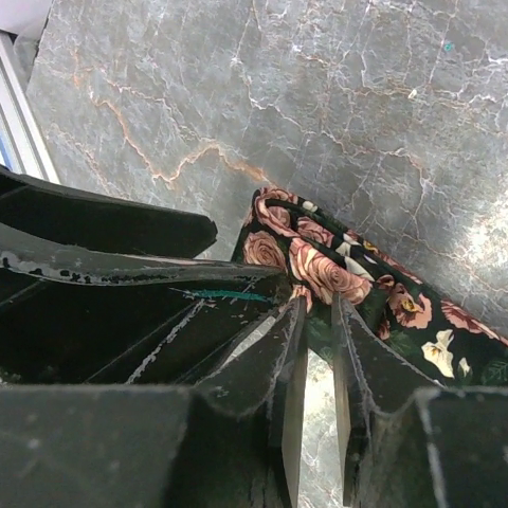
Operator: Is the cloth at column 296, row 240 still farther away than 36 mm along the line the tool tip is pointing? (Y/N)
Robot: N
